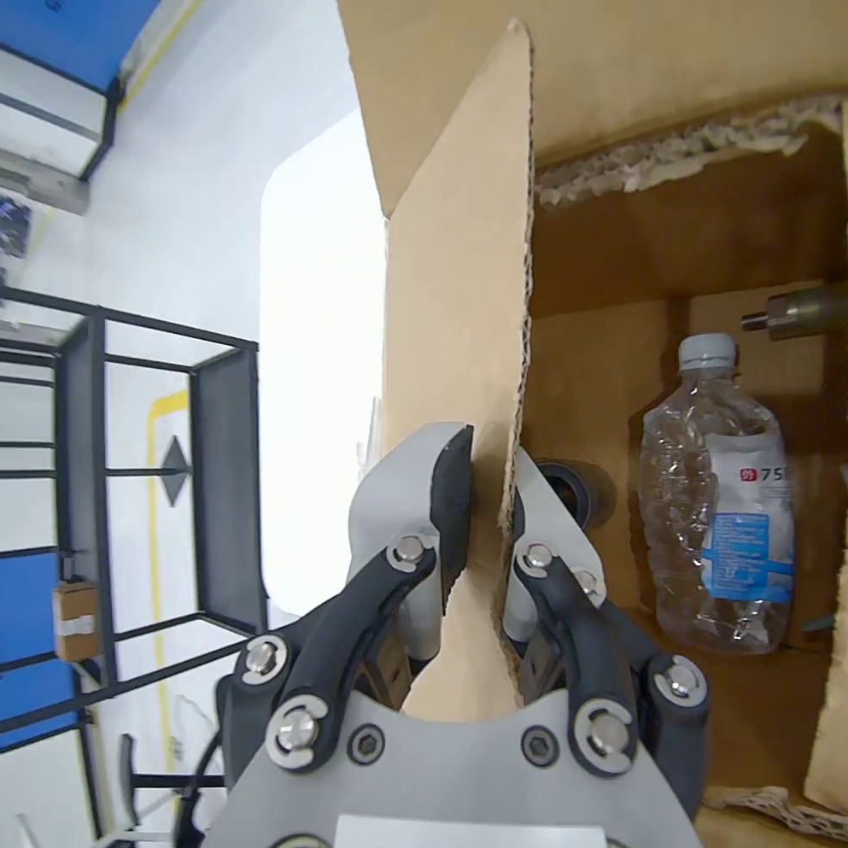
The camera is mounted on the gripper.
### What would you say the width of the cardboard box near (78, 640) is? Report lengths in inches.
3.5 inches.

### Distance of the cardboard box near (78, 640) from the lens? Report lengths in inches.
31.7 inches.

